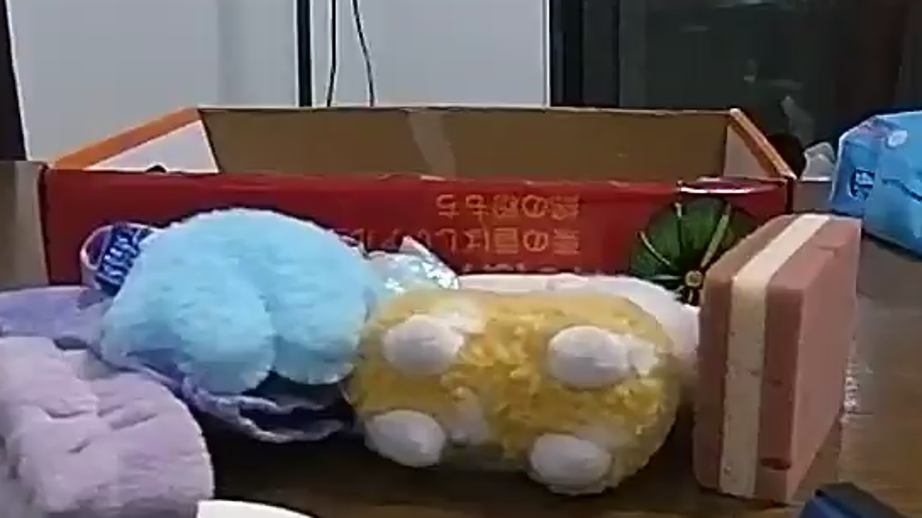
Say someone nudges the fluffy blue plush paw at (241, 297) straight away from the middle of the picture. Would it slide left or right?
Left.
If the arm carries something sideways from the pink-and-white sponge to the fluffy blue plush paw at (241, 297), which direction does it move across the picture, left or right?
Left.
If you sort the pink-and-white sponge and the yellow plush paw at (521, 373) by negative x ascending, which is at index 0, the yellow plush paw at (521, 373) or the pink-and-white sponge?
The pink-and-white sponge.
Starting at the middle of the photo, does the path to the rolled lilac towel at (80, 474) head towards or away from the left border?
Towards.
